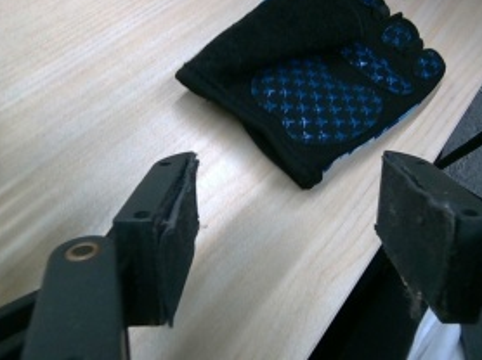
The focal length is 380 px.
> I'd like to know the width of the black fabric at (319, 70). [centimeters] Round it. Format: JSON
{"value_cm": 8}
